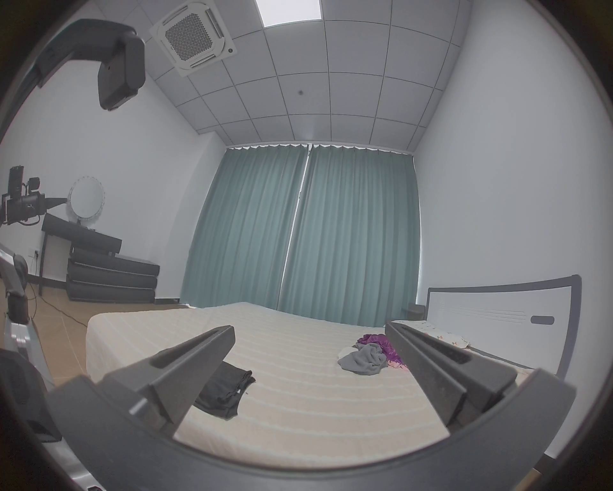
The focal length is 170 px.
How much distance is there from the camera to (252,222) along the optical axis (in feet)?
7.449

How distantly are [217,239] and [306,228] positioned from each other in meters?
1.346

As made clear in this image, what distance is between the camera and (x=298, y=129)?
2.228m

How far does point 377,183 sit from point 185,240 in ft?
9.794

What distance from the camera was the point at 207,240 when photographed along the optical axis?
231.7cm

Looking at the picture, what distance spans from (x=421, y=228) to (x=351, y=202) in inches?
38.54

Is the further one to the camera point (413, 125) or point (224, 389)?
point (413, 125)

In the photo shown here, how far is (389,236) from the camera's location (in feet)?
6.394

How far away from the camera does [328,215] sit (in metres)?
2.125

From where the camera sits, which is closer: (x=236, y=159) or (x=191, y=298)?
(x=191, y=298)

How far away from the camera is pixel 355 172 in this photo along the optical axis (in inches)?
87.49

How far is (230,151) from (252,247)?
1.997m

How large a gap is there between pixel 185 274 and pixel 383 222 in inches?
118.37

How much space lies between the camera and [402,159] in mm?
2167

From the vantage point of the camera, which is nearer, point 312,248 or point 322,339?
point 322,339

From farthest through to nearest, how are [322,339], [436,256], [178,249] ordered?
1. [178,249]
2. [436,256]
3. [322,339]

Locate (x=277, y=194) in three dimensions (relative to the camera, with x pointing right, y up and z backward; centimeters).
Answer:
(-40.6, 74.0, -231.5)

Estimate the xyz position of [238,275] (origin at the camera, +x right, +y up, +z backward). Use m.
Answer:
(-0.903, -0.399, -2.122)

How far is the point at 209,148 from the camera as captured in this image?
2.325 meters

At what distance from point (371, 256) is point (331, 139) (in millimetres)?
1905

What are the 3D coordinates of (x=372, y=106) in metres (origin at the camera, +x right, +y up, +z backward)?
(0.832, 1.741, -1.614)

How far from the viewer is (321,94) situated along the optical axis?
1585mm

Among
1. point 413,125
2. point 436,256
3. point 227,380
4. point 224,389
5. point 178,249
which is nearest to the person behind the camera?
point 224,389
